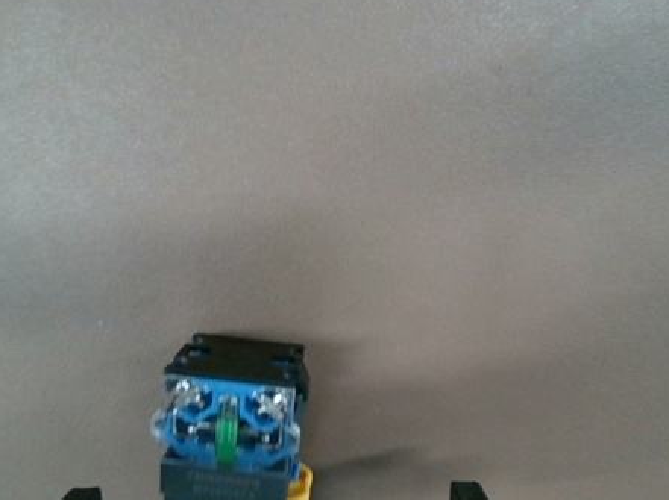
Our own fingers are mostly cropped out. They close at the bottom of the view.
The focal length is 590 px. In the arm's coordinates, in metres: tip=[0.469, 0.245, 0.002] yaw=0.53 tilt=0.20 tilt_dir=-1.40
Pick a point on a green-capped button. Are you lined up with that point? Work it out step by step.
Green-capped button: at (229, 470)
Where the gripper would land: (280, 498)
Offset right in the picture ≈ -0.008 m
Offset up in the picture ≈ 0.022 m
Picture right, in the arm's axes = (cos(yaw), sin(yaw)) = (cos(0.53), sin(0.53)) = (0.863, 0.506)
Picture up, in the arm's axes = (-sin(yaw), cos(yaw)) = (-0.506, 0.863)
Move = offset right * picture right + offset up * picture up = -0.008 * (0.863, 0.506) + 0.022 * (-0.506, 0.863) = (-0.018, 0.015) m
New position = tip + move = (0.469, 0.245) + (-0.018, 0.015) = (0.451, 0.260) m
Length of the move = sqrt((-0.018)^2 + 0.015^2) = 0.023 m
Lined up (within 0.02 m)? 0.023 >= 0.02, so no
